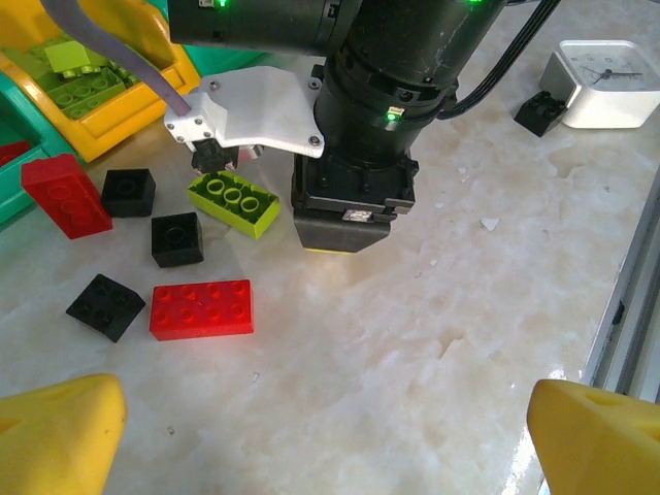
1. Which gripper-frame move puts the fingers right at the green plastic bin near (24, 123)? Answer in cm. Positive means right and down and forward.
(-22.1, -2.7, 23.4)
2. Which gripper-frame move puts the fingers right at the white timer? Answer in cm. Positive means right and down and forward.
(26.3, -5.1, 34.2)
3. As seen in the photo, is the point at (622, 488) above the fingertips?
no
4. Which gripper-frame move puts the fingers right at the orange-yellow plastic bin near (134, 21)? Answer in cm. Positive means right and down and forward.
(-16.4, -9.8, 32.3)
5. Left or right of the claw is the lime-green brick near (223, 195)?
left
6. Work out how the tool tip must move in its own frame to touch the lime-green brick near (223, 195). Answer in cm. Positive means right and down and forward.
(-7.9, 2.6, 22.9)
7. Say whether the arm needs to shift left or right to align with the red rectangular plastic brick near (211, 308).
left
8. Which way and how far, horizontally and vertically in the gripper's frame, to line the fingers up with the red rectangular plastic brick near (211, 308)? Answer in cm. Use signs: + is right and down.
(-7.2, 7.4)
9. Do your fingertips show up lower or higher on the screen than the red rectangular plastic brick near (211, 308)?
lower
